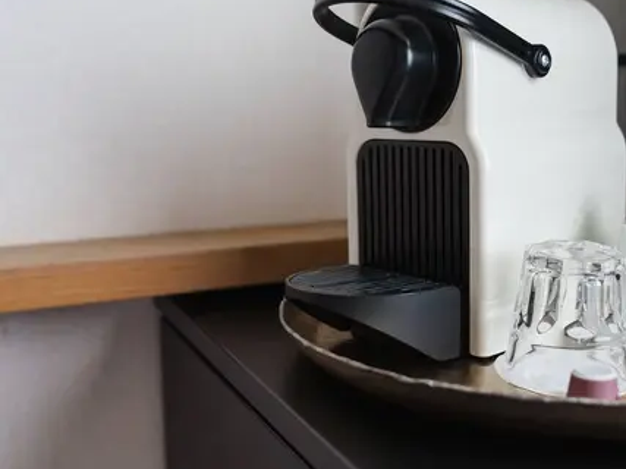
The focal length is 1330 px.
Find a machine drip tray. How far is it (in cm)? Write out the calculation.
Location: (384, 305)
Edge pixels: (288, 280), (461, 326)
Apparent size = √((461 − 288)² + (326 − 280)²) = 179 px
True size ≈ 10.8 cm
Depth = focal length × true size / apparent size = 1330 × 10.8 / 179 = 80.2 cm
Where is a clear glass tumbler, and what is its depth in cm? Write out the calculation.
Location: (568, 317)
Edge pixels: (541, 393), (593, 244)
Apparent size = √((593 − 541)² + (393 − 244)²) = 158 px
True size ≈ 9.6 cm
Depth = focal length × true size / apparent size = 1330 × 9.6 / 158 = 80.8 cm
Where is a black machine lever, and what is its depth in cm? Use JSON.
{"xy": [424, 5], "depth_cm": 77.4}
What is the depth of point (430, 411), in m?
0.743
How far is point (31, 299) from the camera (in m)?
0.925
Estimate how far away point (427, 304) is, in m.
0.803
